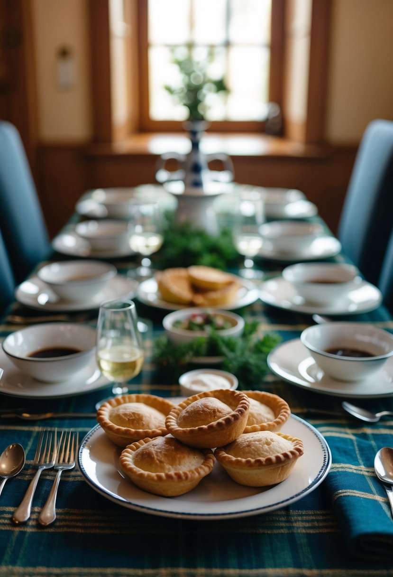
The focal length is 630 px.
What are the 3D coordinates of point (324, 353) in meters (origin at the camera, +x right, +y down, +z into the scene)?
(0.21, 0.10, 1.00)

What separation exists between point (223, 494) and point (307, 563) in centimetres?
12

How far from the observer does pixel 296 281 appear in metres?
1.44

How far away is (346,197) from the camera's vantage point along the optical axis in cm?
371

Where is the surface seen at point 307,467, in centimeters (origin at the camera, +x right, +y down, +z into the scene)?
(13, 21, 74)

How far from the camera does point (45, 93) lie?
3.62 meters

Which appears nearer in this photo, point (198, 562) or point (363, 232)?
point (198, 562)

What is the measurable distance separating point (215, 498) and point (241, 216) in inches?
44.1

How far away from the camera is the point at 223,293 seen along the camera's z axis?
4.77 feet

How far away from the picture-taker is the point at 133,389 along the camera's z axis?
1062mm

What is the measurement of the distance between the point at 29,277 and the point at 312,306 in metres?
0.72

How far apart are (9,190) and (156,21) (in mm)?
2170

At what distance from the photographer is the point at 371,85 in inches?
139

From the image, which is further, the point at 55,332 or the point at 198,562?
the point at 55,332

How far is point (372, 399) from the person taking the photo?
39.9 inches

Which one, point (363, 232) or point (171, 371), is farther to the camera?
point (363, 232)

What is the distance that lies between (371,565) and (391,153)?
1858 mm

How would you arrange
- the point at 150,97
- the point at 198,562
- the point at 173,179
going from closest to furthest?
the point at 198,562 → the point at 173,179 → the point at 150,97

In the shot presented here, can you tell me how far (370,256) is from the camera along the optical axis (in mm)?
2336

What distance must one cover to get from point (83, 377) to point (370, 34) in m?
3.06

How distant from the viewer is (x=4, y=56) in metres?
3.46

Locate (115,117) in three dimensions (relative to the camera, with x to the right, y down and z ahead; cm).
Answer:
(-48, -101, 370)

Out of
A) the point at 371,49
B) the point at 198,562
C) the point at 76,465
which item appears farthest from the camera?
the point at 371,49
